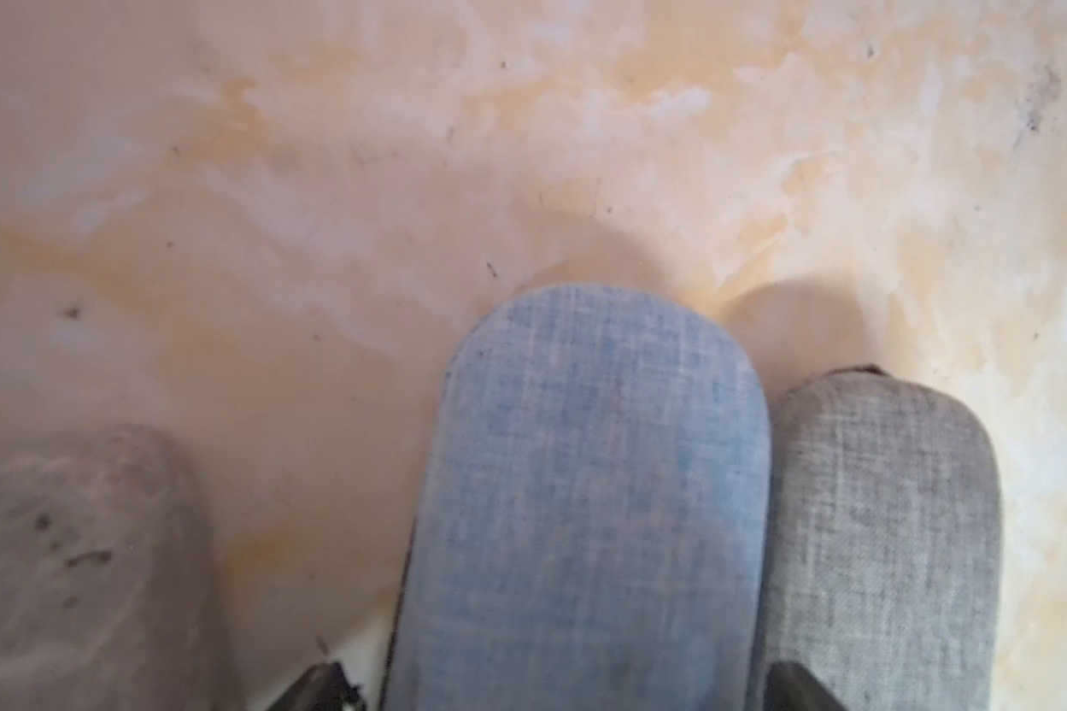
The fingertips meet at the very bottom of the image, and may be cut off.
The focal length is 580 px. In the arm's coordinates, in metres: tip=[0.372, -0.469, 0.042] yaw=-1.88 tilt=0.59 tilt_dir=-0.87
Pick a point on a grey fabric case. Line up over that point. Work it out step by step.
Grey fabric case: at (885, 537)
Where the gripper would land: (548, 695)
Gap right in the picture ~ 0.064 m
Gap up in the picture ~ 0.021 m
Picture right, in the arm's axes = (cos(yaw), sin(yaw)) = (cos(-1.88), sin(-1.88)) = (-0.304, -0.953)
Picture up, in the arm's axes = (-sin(yaw), cos(yaw)) = (0.953, -0.304)
Move = gap right * picture right + gap up * picture up = 0.064 * (-0.304, -0.953) + 0.021 * (0.953, -0.304) = (0.001, -0.067) m
Goal = tip + move = (0.372, -0.469) + (0.001, -0.067) = (0.373, -0.536) m
Length of the move = sqrt(0.001**2 + (-0.067)**2) = 0.067 m
Lined up to begin with (within 0.02 m)? 0.067 >= 0.02, so no
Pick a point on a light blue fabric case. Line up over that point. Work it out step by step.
Light blue fabric case: at (574, 537)
Where the gripper would land: (548, 695)
Gap right in the picture ~ 0.001 m
Gap up in the picture ~ 0.027 m
Picture right, in the arm's axes = (cos(yaw), sin(yaw)) = (cos(-1.88), sin(-1.88)) = (-0.304, -0.953)
Picture up, in the arm's axes = (-sin(yaw), cos(yaw)) = (0.953, -0.304)
Move = gap right * picture right + gap up * picture up = 0.001 * (-0.304, -0.953) + 0.027 * (0.953, -0.304) = (0.025, -0.009) m
Goal = tip + move = (0.372, -0.469) + (0.025, -0.009) = (0.397, -0.478) m
Length of the move = sqrt(0.025**2 + (-0.009)**2) = 0.027 m
Lined up to begin with (within 0.02 m)? 0.027 >= 0.02, so no
